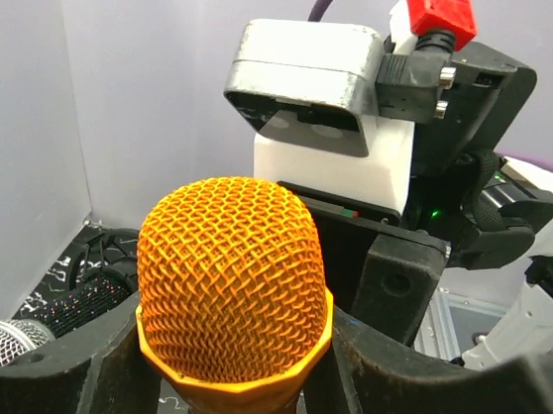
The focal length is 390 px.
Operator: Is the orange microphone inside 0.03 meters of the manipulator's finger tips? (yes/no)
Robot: no
